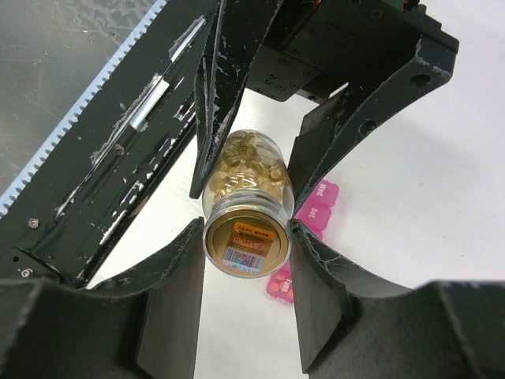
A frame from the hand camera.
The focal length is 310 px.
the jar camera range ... 13 centimetres.
